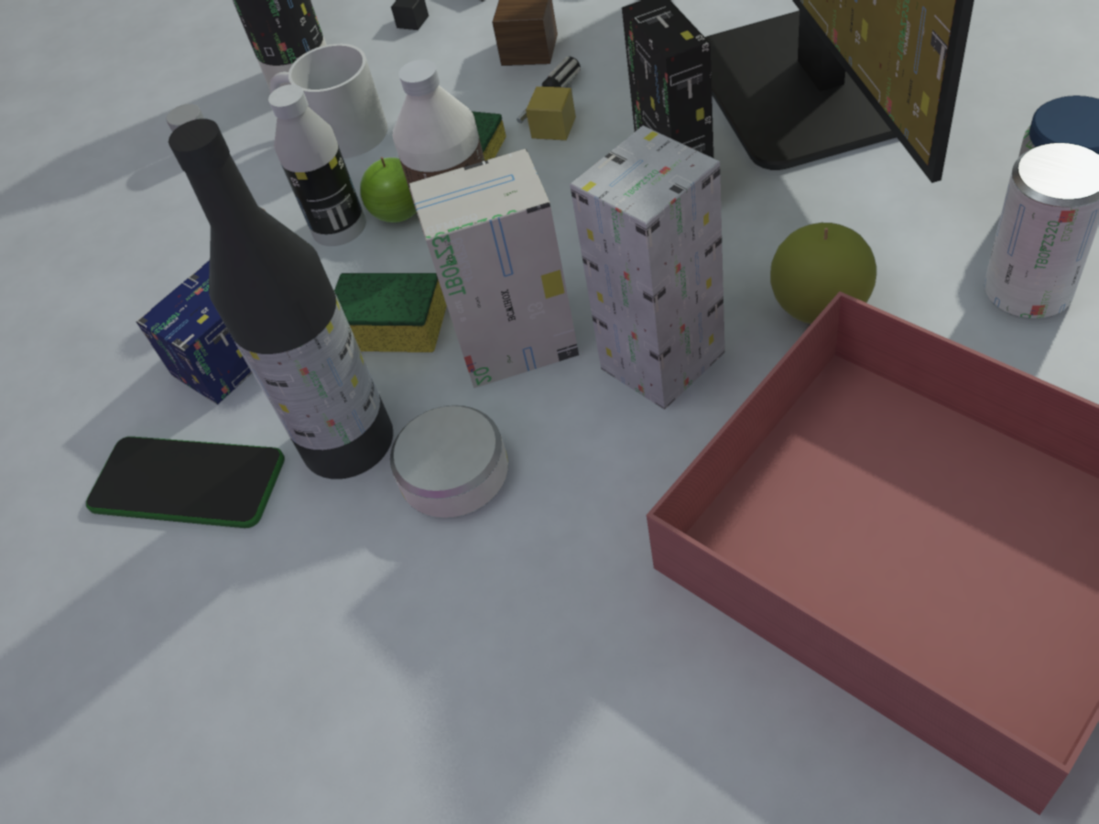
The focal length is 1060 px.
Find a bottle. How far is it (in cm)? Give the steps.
Location: (284, 316)
Endpoints: (225, 325), (324, 269)
Size in pixels = √((324 − 225)² + (325 − 269)²) = 114 px
Physical size ≈ 7.4 cm
Depth = focal length × physical size ÷ size in pixels = 1060 × 7.4 ÷ 114 = 68.8 cm
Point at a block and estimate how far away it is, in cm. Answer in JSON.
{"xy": [409, 14], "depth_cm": 118.4}
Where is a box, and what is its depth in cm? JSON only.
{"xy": [669, 73], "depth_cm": 81.7}
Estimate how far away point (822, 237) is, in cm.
80.4
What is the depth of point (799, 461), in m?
0.77
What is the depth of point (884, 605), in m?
0.69
